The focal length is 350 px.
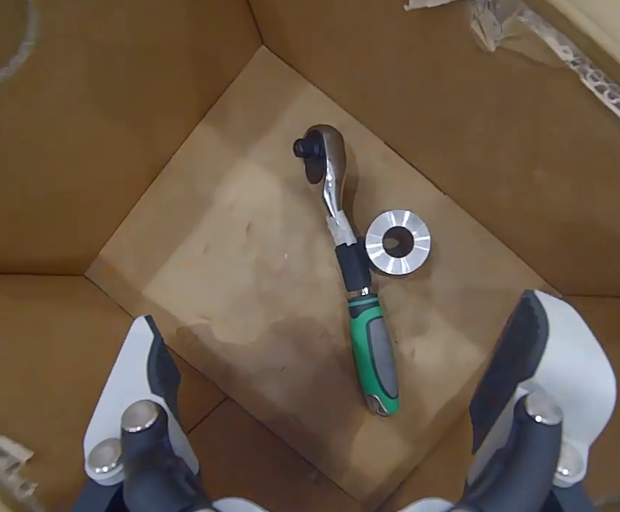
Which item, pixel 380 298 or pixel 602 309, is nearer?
pixel 602 309

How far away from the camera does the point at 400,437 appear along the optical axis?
25.3 centimetres

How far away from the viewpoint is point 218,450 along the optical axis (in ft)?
0.697

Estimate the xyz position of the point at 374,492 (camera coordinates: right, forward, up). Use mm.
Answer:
(47, 254, -180)

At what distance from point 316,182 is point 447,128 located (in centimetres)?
9.5

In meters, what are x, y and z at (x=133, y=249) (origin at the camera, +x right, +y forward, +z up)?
(-0.133, 0.279, 0.003)

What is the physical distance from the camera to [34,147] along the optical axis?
184 mm

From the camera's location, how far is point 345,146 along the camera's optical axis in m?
0.263

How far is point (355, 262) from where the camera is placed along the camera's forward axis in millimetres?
240

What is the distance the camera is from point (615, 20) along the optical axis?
94 mm

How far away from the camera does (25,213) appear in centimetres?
20.6

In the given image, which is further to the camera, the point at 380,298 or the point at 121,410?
the point at 380,298

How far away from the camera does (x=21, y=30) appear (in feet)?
0.473

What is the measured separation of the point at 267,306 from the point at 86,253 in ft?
0.441

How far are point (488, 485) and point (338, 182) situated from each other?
0.199 meters

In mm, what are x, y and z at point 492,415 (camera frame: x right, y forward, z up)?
(45, 82, -41)

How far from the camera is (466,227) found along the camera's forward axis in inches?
9.87

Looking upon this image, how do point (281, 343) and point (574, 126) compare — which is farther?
point (281, 343)

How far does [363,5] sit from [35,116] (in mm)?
157

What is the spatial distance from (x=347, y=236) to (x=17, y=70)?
0.181 metres

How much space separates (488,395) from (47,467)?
0.165 meters

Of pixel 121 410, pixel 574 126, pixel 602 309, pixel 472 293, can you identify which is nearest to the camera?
pixel 121 410

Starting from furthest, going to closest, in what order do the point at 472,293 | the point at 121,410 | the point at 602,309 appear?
1. the point at 472,293
2. the point at 602,309
3. the point at 121,410
